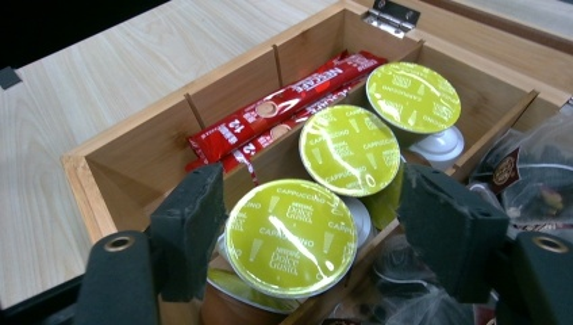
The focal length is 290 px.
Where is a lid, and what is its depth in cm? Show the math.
Pixel: (291, 228)
Opposite edges: (226, 238), (356, 238)
Apparent size = 356 - 226 = 130 px
Real size ≈ 5.1 cm
Depth = focal length × real size / apparent size = 290 × 5.1 / 130 = 11.4 cm
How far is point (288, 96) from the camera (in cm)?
19.7
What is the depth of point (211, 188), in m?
0.084
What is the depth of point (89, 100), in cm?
31.5
